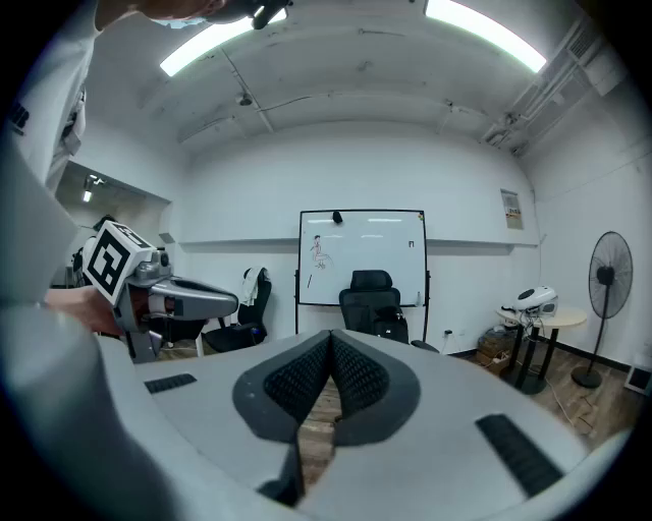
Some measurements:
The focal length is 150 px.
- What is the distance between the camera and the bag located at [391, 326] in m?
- 0.9 metres
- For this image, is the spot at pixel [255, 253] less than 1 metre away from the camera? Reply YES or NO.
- NO
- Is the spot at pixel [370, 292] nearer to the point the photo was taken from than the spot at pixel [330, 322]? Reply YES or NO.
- YES
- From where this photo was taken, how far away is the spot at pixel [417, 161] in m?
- 1.5 metres
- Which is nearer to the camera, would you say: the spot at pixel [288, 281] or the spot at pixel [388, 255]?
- the spot at pixel [388, 255]
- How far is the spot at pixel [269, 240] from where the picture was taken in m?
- 1.7 metres
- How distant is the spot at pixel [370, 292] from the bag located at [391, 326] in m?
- 0.4 metres
